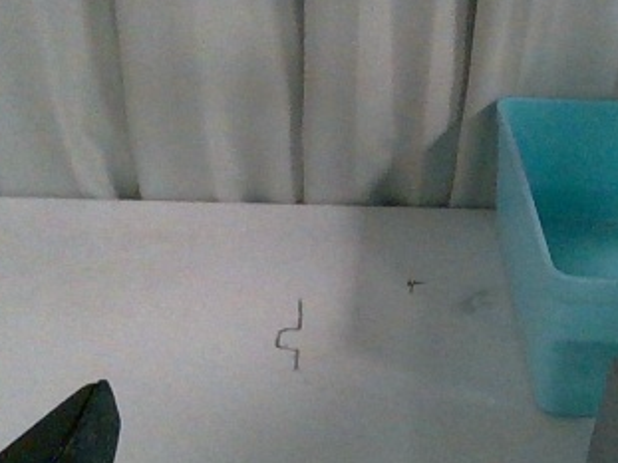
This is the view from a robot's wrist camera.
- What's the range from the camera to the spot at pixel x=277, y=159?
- 64.0 centimetres
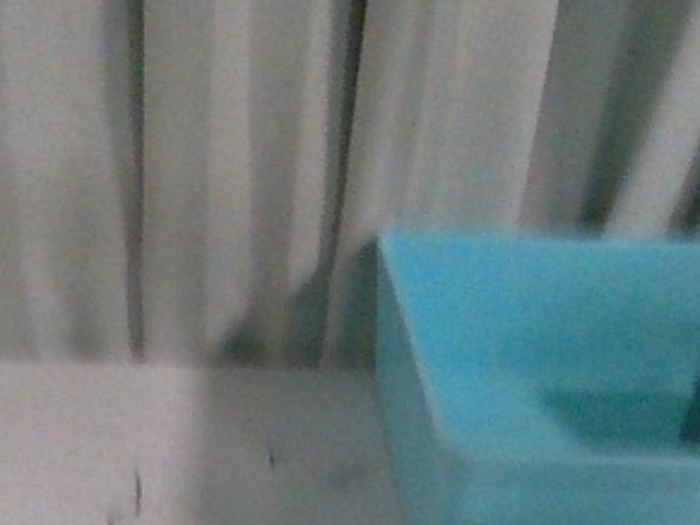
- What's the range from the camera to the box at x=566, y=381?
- 66.2 centimetres
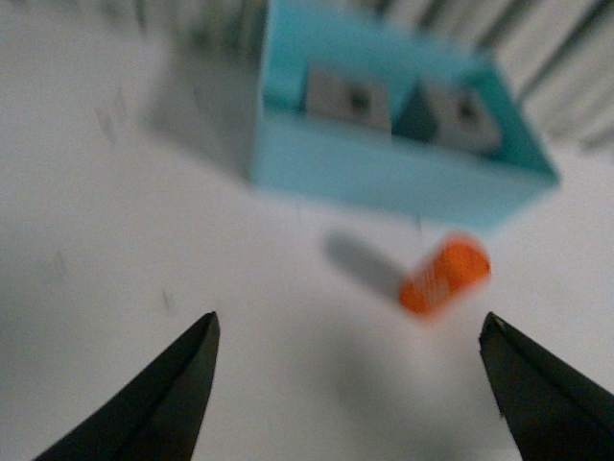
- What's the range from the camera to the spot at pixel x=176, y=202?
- 38.8 centimetres
